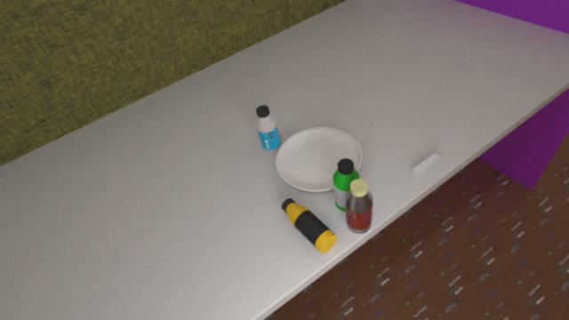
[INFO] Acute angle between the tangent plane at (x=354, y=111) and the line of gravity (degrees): 90
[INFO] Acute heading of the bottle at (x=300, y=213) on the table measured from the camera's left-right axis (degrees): 52
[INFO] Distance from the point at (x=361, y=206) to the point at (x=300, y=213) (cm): 13
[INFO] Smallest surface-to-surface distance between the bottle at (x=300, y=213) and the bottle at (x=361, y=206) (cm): 4
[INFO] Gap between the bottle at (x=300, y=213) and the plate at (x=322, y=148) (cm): 4
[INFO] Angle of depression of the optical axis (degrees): 47
